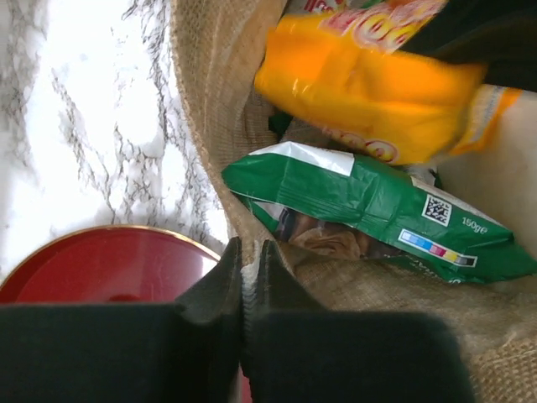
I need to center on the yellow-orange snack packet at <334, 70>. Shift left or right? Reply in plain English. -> The side of the gripper that the yellow-orange snack packet at <334, 70> is on is the right.
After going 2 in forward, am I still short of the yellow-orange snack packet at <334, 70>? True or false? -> True.
